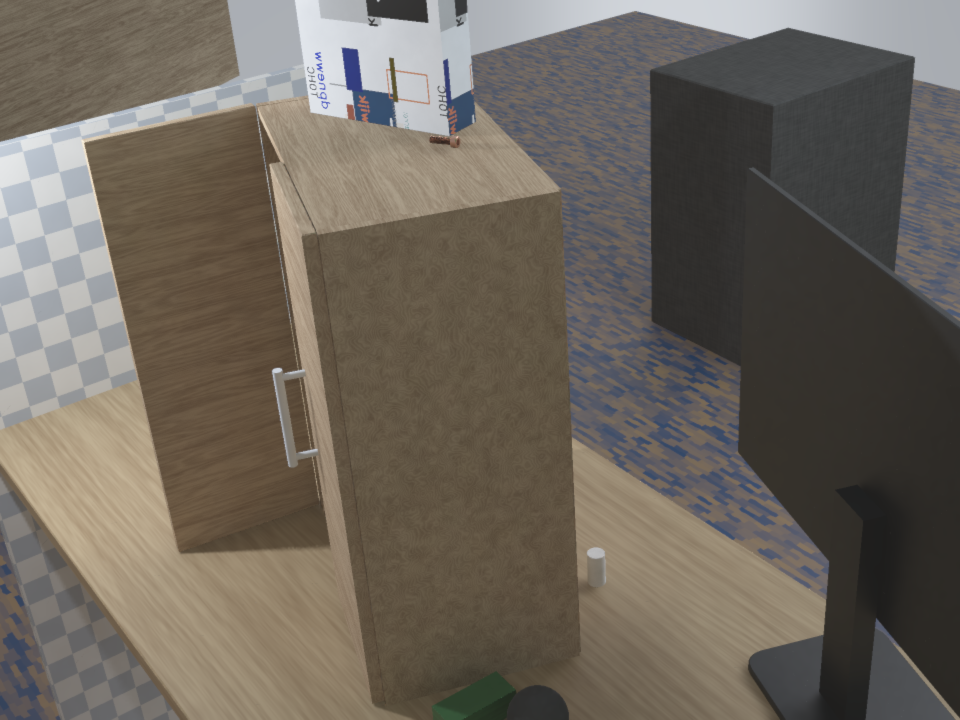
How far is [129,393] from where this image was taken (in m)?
2.12

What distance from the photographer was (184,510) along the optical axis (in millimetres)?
1702

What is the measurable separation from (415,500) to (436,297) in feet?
0.76

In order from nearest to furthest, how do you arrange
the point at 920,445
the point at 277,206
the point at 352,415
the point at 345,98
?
the point at 920,445, the point at 352,415, the point at 277,206, the point at 345,98

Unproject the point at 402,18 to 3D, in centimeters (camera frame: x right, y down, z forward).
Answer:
(-8.1, -35.6, 133.9)

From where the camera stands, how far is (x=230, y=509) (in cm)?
173.4

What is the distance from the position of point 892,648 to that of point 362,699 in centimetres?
60.5

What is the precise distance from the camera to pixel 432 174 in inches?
50.38

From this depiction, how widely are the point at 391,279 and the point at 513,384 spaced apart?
0.591 feet

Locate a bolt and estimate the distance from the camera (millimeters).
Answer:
(446, 140), 1341 millimeters

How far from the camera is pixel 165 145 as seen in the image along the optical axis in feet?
4.88

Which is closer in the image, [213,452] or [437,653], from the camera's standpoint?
[437,653]

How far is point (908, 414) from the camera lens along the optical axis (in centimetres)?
116.3

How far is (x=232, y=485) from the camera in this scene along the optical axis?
1720 millimetres

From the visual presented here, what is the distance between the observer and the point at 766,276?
4.597 ft

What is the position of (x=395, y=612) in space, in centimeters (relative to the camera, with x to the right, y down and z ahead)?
(-9.2, 27.4, 139.3)

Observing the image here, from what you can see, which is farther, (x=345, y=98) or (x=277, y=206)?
(x=345, y=98)

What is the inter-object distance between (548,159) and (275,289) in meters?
3.92
